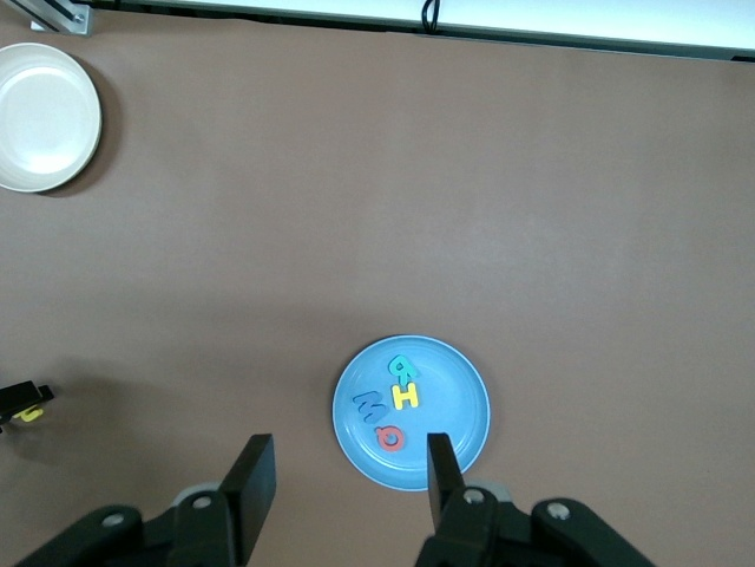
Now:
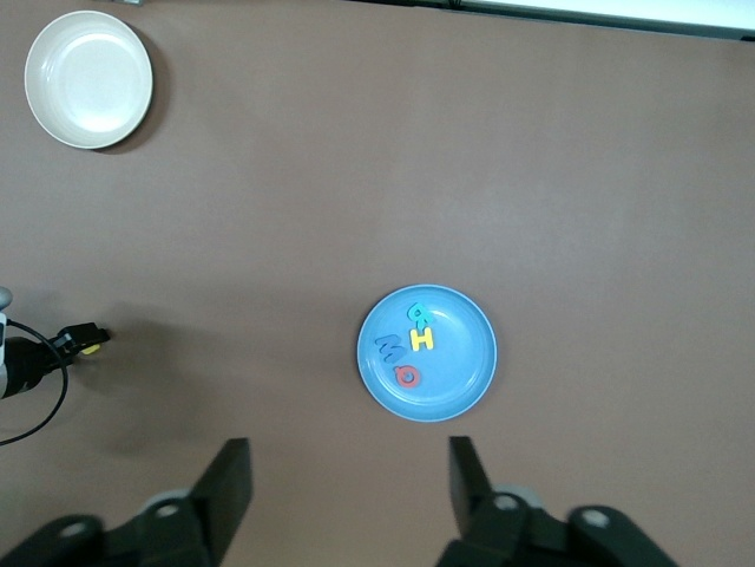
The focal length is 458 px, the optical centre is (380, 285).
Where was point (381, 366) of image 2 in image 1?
[361, 427]
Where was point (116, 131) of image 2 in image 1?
[61, 172]
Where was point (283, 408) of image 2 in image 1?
hidden
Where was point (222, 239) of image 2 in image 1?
[180, 288]
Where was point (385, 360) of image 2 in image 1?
[364, 421]
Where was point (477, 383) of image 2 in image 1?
[469, 444]
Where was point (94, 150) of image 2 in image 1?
[38, 193]
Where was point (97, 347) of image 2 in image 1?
[39, 413]
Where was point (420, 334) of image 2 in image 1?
[403, 391]
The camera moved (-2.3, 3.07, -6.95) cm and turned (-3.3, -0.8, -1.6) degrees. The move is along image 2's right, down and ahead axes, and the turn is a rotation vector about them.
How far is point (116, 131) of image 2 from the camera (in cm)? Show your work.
Match in image 1: (61, 172)
Lens distortion: small
Without the rotation = (61, 172) rotated by (3.3, 0.8, 1.6) degrees = (69, 136)
Parallax in x = 69 - 116 = -47 px
Pixels from centre = 69 - 380 = -311 px
Depth = (focal length × move right - pixels from centre × move ahead) / parallax = (458 × (-2.3) - (-311) × (-6.95)) / (-47) = (-1053.4 - 2161.45) / (-47) = -3214.85 / (-47) = 68.4 cm
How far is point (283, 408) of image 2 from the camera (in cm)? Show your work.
Match in image 1: hidden, so can't triangulate
Depth by eye ≈ 69.6 cm
